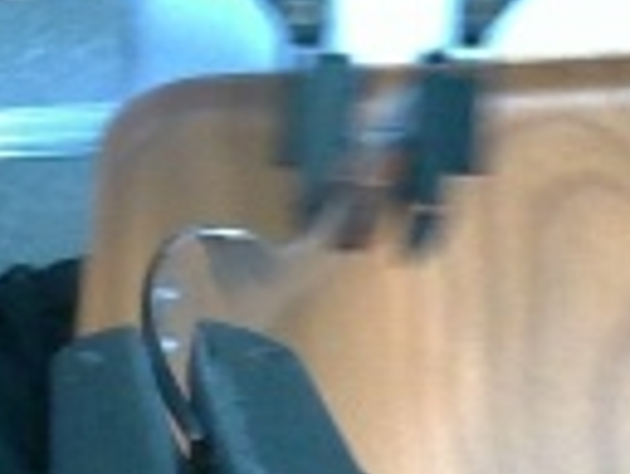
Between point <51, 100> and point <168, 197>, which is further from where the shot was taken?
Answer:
point <51, 100>
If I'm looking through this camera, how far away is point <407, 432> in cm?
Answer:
26.6 cm
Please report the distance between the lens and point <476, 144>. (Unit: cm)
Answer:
21.4 cm
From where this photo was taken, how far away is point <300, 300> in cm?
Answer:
29.7 cm
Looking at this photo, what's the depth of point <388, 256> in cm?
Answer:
30.9 cm
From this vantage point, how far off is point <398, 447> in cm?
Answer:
26.2 cm
